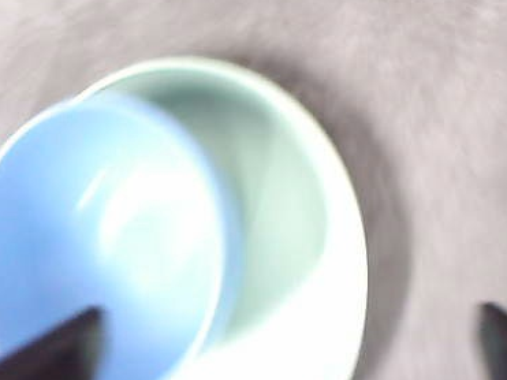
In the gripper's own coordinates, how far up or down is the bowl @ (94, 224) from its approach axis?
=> down: 58 millimeters
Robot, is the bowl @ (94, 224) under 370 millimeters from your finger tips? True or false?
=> true
